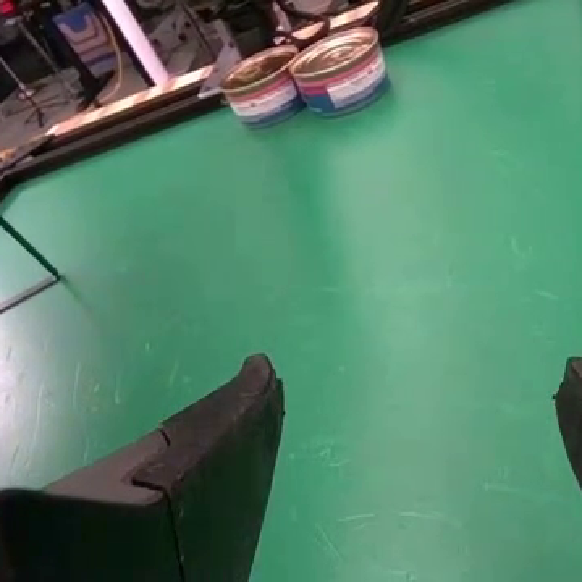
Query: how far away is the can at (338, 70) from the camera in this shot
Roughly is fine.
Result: 45 centimeters
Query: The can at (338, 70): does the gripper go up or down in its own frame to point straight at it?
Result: up
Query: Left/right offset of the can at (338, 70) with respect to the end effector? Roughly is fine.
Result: 4 centimeters to the left
